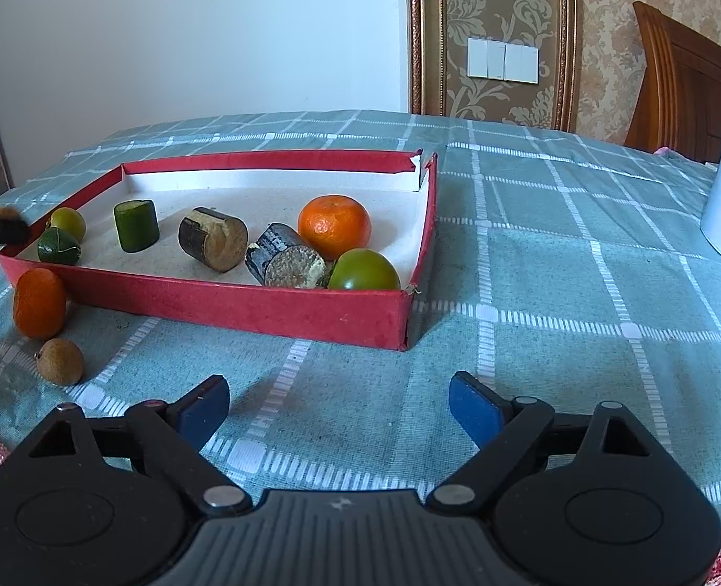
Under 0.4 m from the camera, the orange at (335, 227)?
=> yes
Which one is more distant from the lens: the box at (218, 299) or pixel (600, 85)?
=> pixel (600, 85)
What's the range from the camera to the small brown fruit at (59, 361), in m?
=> 0.148 m
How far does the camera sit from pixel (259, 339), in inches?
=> 7.4 in
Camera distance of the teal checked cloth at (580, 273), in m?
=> 0.231 m
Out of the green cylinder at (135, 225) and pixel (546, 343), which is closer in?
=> pixel (546, 343)
